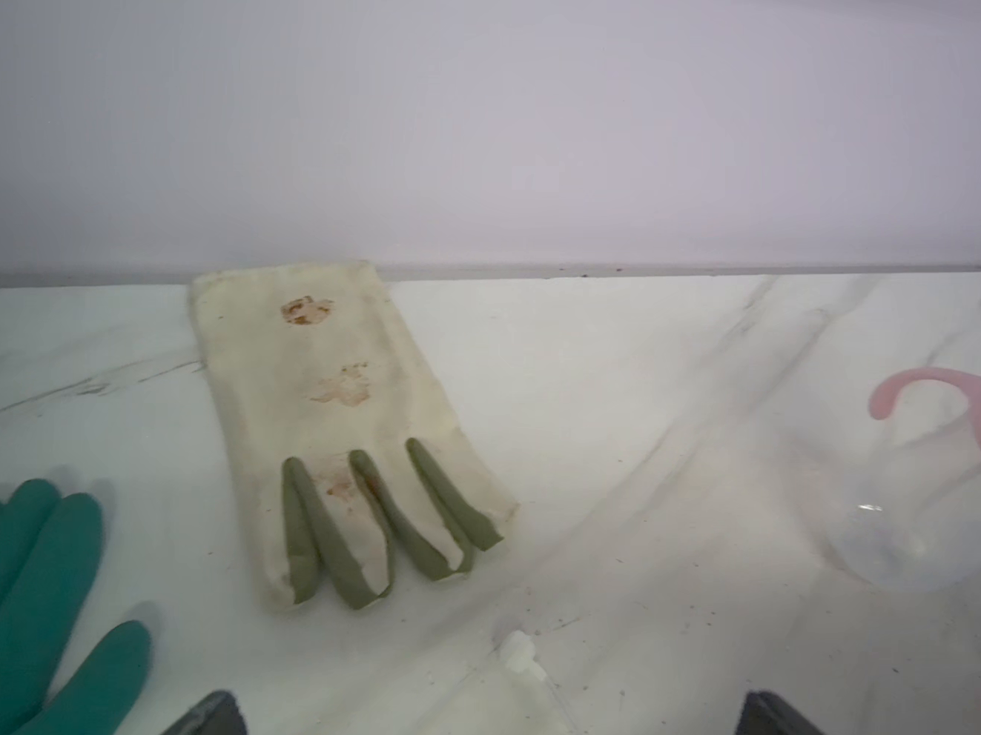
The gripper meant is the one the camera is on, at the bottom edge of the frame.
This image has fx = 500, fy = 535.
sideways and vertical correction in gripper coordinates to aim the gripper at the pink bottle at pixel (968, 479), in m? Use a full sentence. The sideways and vertical offset from the gripper's axis to the pink bottle at pixel (968, 479) is 0.247 metres to the right and 0.049 metres down.
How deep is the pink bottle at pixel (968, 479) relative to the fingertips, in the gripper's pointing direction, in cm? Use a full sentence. The forward offset of the pink bottle at pixel (968, 479) from the gripper's fingertips along the tool axis is 16.3 centimetres.
